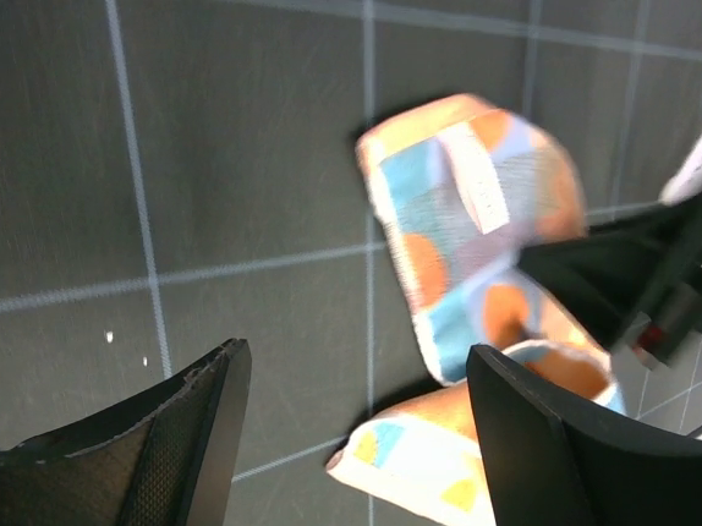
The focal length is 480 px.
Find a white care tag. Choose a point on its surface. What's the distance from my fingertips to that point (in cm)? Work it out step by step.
Where the fingertips would meet: at (358, 355), depth: about 14.9 cm
White care tag: at (475, 176), depth: about 24.2 cm
Ahead = object depth - fingertip depth = 24.2 - 14.9 = 9.3 cm
Right of the fingertips: about 5.7 cm
Down from the fingertips: about -7.9 cm
Straight-line distance = sqrt(ahead^2 + right^2 + down^2) = sqrt(9.3^2 + 5.7^2 + (-7.9)^2) = 13.5 cm
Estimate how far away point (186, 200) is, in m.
0.194
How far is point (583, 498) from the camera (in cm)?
7.3
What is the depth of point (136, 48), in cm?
17.1
